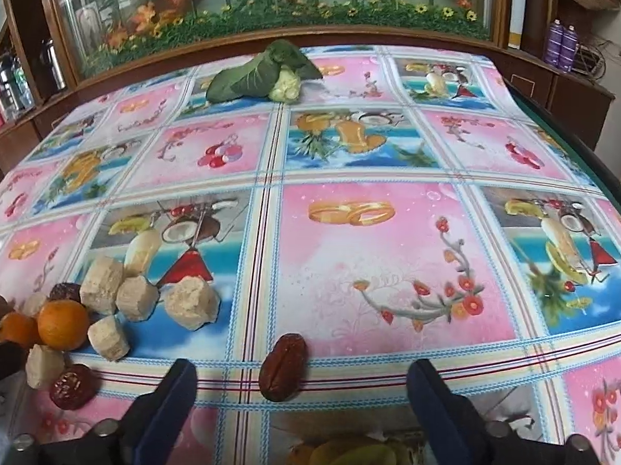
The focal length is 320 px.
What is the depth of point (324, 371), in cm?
13.3
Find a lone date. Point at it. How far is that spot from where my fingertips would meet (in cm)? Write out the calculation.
Where the fingertips would meet: pixel (303, 368), depth ~ 12.9 cm
Lone date: pixel (283, 373), depth ~ 12.0 cm
Forward = object depth - fingertip depth = 12.0 - 12.9 = -0.9 cm
Right of the fingertips ~ -0.8 cm
Down from the fingertips ~ -0.1 cm
Total distance = sqrt(forward**2 + right**2 + down**2) = sqrt((-0.9)**2 + (-0.8)**2 + (-0.1)**2) = 1.2 cm
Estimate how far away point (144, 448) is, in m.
0.065
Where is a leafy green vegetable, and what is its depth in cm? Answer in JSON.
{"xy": [252, 76], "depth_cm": 31.3}
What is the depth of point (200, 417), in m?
0.123
